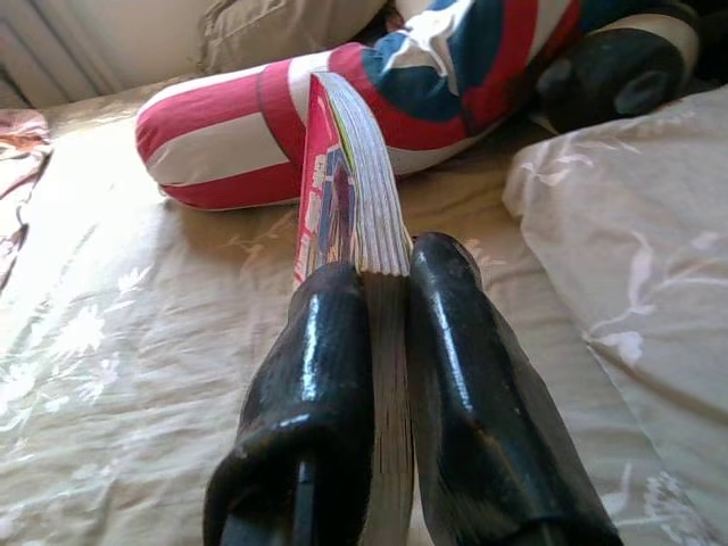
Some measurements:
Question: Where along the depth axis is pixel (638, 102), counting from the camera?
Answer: roughly 568 millimeters

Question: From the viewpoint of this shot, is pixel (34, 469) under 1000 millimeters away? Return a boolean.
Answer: true

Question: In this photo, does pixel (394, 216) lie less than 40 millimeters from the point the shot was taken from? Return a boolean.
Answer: false

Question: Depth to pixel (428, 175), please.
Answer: roughly 735 millimeters

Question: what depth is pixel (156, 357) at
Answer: roughly 593 millimeters

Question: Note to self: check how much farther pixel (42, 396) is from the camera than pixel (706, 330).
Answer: roughly 212 millimeters

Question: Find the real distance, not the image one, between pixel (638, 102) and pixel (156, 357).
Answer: roughly 699 millimeters

